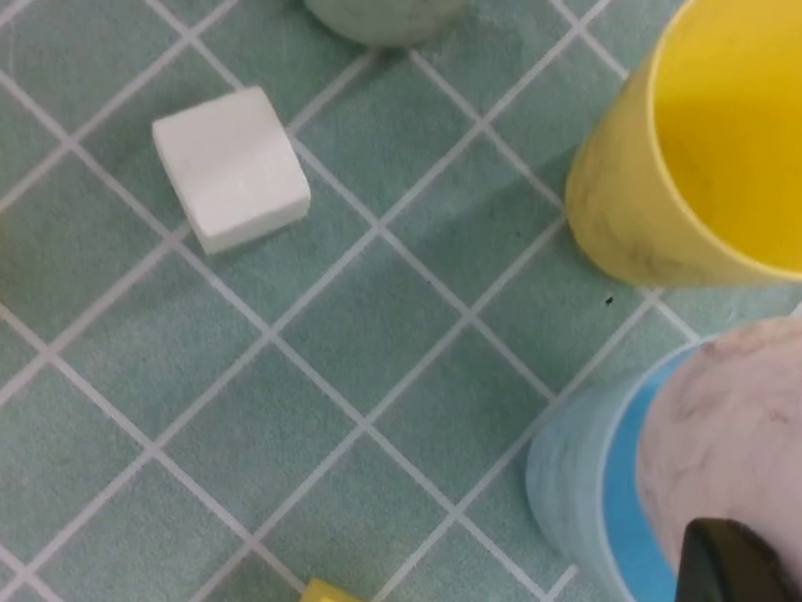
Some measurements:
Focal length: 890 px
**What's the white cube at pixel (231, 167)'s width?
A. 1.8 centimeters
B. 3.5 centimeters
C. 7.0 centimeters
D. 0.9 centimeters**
B

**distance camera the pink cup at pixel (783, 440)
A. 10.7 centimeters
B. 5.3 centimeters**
A

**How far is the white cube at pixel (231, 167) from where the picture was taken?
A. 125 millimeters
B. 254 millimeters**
B

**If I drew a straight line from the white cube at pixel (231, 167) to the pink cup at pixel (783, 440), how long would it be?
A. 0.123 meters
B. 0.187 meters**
B

